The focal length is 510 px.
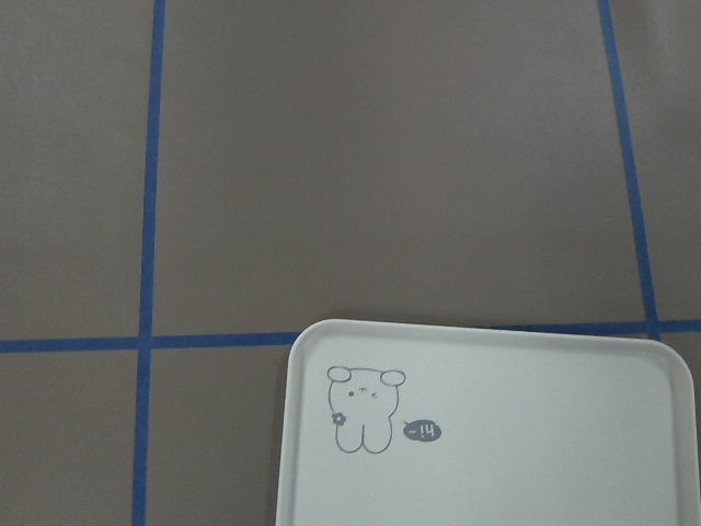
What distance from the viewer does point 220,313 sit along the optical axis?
40.0cm

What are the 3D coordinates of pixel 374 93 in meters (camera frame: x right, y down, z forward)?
(0.020, -0.149, 0.440)

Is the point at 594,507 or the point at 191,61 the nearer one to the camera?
the point at 594,507

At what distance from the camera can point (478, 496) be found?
1.238ft

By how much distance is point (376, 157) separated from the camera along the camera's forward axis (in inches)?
16.87

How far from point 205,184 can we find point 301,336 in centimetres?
15.1

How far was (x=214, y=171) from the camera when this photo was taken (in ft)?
1.388

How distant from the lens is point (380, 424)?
1.265ft

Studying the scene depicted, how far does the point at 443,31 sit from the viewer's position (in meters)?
0.452

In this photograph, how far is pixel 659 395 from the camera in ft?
1.288

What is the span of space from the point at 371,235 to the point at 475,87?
0.529 feet

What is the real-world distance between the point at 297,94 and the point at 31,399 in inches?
12.64

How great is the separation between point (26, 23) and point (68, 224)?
191 millimetres

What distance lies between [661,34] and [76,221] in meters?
0.532

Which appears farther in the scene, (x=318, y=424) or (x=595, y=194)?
(x=595, y=194)

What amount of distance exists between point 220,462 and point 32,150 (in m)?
0.298

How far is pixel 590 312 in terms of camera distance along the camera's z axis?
1.334ft

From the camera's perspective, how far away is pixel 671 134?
438 millimetres

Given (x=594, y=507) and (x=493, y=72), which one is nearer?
(x=594, y=507)

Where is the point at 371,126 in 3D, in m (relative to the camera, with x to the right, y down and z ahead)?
(0.018, -0.119, 0.433)

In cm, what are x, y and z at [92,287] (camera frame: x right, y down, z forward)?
(-20.4, 1.7, 40.2)
